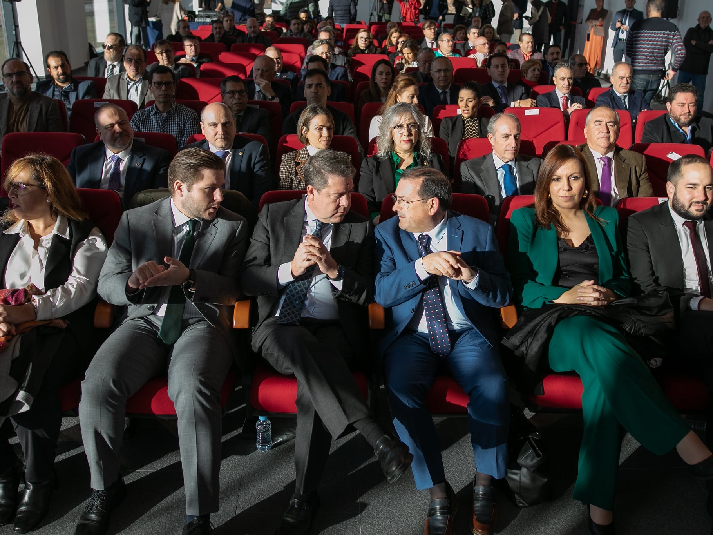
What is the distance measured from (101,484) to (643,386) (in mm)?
1763

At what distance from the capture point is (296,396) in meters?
2.13

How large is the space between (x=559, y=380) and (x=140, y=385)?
1.43 m

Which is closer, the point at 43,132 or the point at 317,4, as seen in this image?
the point at 43,132

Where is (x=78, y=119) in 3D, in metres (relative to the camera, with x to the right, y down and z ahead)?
(-2.06, -1.09, 4.67)

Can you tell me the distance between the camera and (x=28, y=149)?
141 inches

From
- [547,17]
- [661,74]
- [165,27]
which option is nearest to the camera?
[661,74]

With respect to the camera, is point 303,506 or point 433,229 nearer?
point 303,506

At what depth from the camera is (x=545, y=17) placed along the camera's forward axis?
11.0m

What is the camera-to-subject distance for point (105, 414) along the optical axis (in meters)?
2.01

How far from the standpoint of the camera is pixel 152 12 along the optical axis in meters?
14.9

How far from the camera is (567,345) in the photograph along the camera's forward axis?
222 cm

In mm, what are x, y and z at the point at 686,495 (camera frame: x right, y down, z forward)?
(1154, 796, 2251)

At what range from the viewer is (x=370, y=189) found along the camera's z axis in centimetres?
340

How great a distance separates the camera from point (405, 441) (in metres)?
2.08

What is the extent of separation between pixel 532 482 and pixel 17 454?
186cm

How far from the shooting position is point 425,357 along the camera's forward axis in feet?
7.44

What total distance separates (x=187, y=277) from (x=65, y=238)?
55cm

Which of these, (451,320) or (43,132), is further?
(43,132)

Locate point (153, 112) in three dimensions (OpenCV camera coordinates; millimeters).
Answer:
(-1439, -1098, 4493)

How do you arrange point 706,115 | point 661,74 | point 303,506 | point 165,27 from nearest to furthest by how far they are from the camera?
point 303,506, point 661,74, point 706,115, point 165,27

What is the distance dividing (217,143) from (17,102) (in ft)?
6.65

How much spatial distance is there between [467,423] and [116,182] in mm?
2174
